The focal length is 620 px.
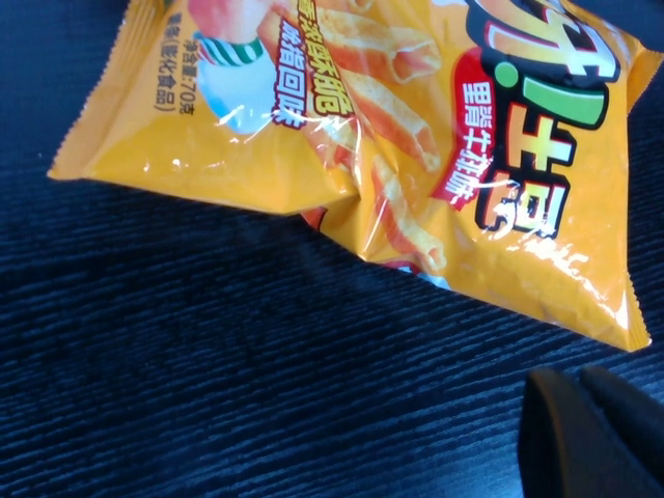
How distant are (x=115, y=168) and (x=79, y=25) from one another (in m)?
0.11

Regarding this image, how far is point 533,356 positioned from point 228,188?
18.3 cm

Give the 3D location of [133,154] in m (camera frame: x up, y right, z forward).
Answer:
(0.034, -0.064, 0.206)

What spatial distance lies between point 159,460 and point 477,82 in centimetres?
19.6

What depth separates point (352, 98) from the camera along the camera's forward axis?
0.24 meters

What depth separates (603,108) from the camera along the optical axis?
24.6 centimetres

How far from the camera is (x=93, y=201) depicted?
10.55 inches

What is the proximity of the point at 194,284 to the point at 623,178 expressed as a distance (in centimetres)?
18.1

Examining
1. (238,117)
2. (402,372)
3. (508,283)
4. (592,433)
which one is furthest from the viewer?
(402,372)

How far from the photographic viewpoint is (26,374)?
0.25 meters

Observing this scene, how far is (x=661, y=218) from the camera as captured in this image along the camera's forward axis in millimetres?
352

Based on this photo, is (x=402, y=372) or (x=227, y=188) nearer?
(x=227, y=188)

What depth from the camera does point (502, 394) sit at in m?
0.31

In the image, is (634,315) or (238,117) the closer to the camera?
(238,117)

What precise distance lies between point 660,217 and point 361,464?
217 mm

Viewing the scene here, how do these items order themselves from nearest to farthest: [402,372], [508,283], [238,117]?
[238,117] < [508,283] < [402,372]

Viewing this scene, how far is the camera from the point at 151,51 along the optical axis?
215 mm

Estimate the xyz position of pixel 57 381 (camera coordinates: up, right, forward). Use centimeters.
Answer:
(-5.0, -10.9, 25.4)

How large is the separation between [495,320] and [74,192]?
205 mm

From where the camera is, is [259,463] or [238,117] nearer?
[238,117]

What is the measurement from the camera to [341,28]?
0.791ft

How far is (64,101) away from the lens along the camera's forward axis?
0.888ft

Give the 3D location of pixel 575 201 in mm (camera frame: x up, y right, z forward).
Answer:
(21, 95, 242)
